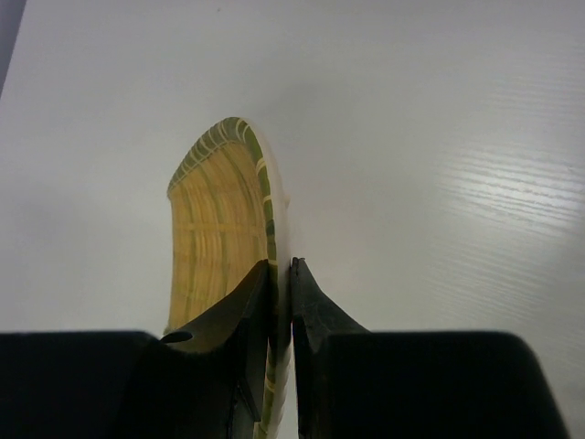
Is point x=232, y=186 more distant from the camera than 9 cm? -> yes
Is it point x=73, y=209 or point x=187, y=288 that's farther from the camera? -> point x=73, y=209
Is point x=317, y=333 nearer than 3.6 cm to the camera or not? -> no
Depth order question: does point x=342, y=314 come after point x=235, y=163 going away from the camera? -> no
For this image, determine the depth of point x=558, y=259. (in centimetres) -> 22.6 cm
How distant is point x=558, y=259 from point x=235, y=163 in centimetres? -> 21.0 cm
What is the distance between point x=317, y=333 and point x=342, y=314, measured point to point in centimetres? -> 1.6 cm
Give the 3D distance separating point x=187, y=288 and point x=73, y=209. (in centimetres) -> 17.4 cm
